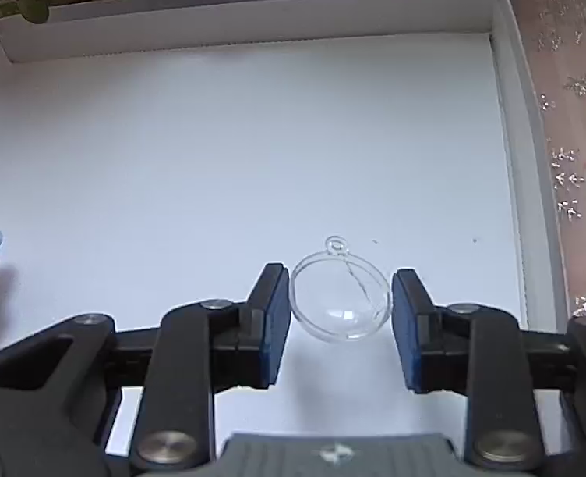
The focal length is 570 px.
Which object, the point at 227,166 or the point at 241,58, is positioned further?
the point at 241,58

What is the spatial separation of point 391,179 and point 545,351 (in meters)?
0.142

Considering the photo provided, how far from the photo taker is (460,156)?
0.730 ft

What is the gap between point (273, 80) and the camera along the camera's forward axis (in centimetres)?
27.0

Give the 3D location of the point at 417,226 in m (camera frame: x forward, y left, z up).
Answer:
(0.208, -0.045, 0.004)

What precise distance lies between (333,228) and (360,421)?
74 millimetres

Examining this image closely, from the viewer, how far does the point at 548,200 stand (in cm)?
16.9

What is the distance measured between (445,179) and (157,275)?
0.115 m

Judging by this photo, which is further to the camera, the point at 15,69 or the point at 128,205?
the point at 15,69

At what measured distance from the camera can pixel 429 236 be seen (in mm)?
204

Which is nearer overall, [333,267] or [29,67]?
[333,267]

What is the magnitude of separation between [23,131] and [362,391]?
22.0 cm

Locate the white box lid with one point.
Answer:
(526,143)

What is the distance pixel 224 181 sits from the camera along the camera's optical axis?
238 mm

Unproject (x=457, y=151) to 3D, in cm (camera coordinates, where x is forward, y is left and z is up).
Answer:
(22.4, -6.5, 3.4)

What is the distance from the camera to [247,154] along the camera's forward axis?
0.802 feet

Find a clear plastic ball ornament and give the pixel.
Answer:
[340,297]

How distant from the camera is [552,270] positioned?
15.6cm

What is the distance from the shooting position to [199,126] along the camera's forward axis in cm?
26.0
